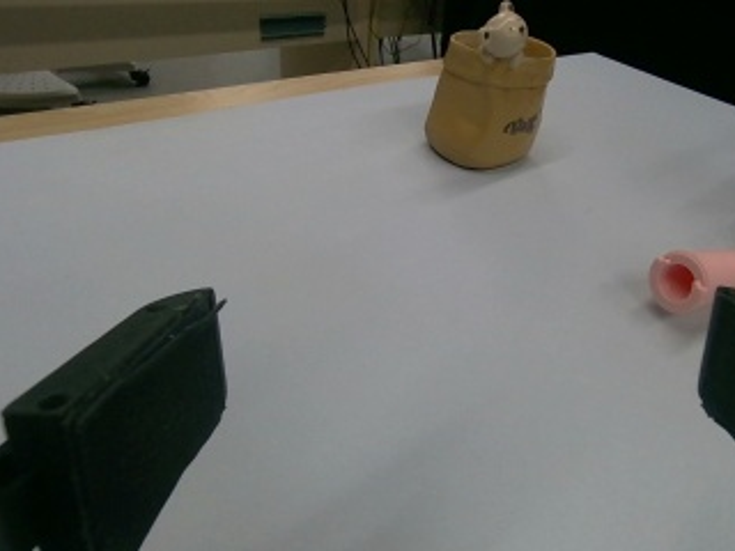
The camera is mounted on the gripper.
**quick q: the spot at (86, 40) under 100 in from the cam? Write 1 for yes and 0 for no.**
1

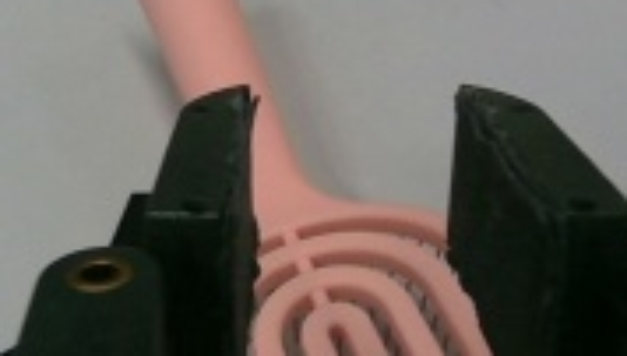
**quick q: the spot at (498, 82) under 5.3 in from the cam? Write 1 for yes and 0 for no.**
0

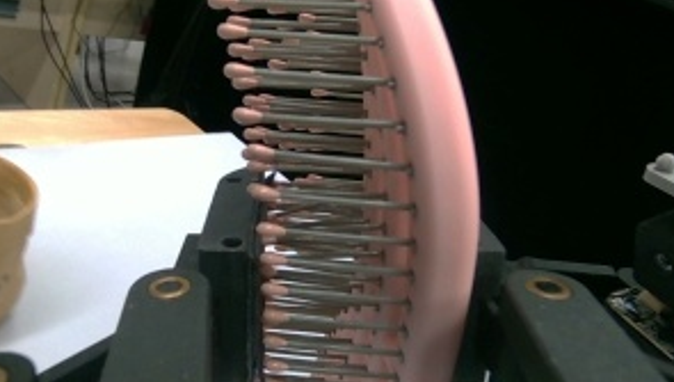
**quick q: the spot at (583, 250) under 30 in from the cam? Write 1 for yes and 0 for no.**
0

